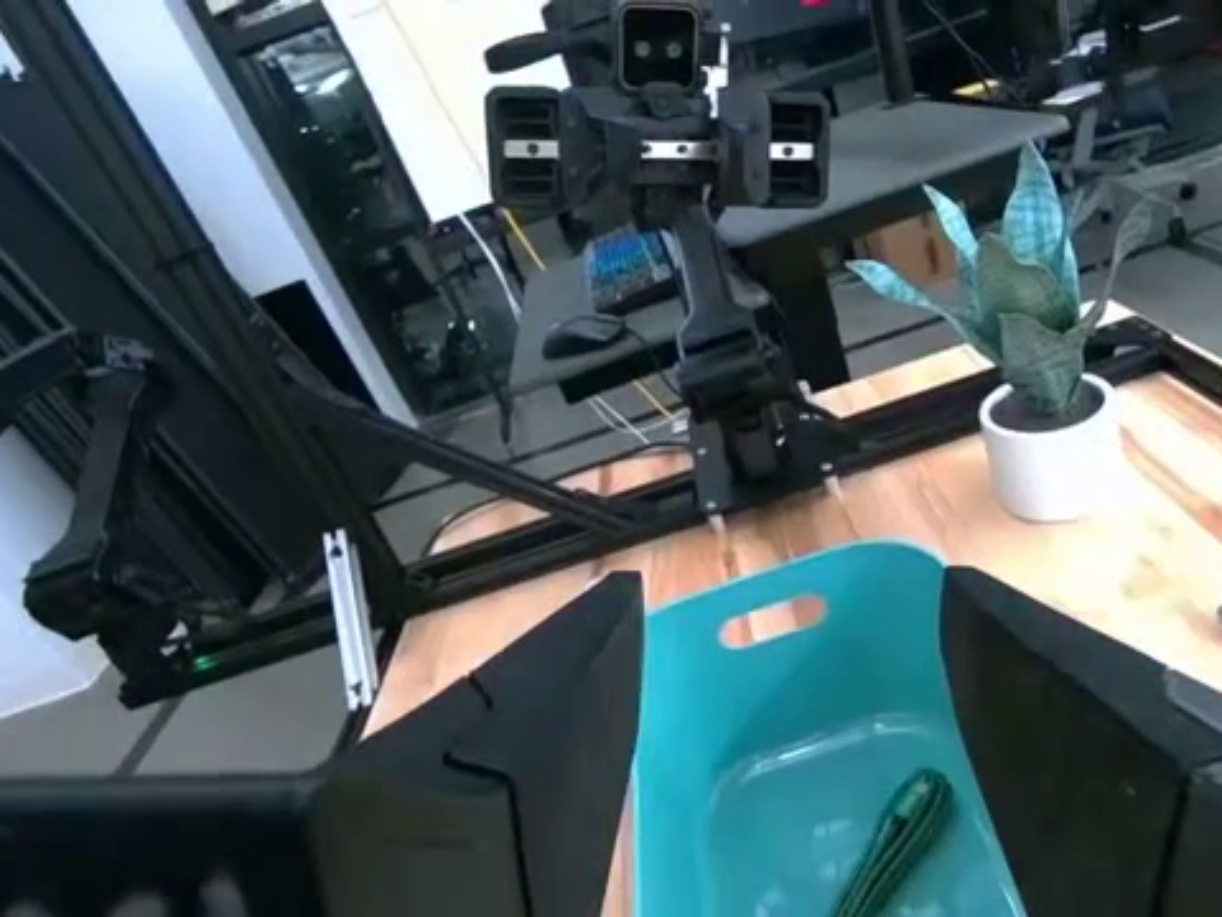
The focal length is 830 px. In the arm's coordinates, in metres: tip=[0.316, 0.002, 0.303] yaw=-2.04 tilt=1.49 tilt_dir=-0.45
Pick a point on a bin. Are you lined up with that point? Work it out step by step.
Bin: pixel (823, 739)
Where the gripper would land if lowered vertically: below the picture
Gap right in the picture ≈ -0.040 m
Gap up in the picture ≈ 0.277 m
Picture right, in the arm's axes = (cos(yaw), sin(yaw)) = (cos(-2.04), sin(-2.04)) = (-0.452, -0.892)
Picture up, in the arm's axes = (-sin(yaw), cos(yaw)) = (0.892, -0.452)
Move = gap right × picture right + gap up × picture up = -0.040 × (-0.452, -0.892) + 0.277 × (0.892, -0.452) = (0.265, -0.090) m
Goal = tip + move = (0.316, 0.002) + (0.265, -0.090) = (0.581, -0.088) m
Distance to move = √(0.265² + (-0.090)²) = 0.280 m
Lined up (within 0.02 m)? 0.280 ≥ 0.02, so no
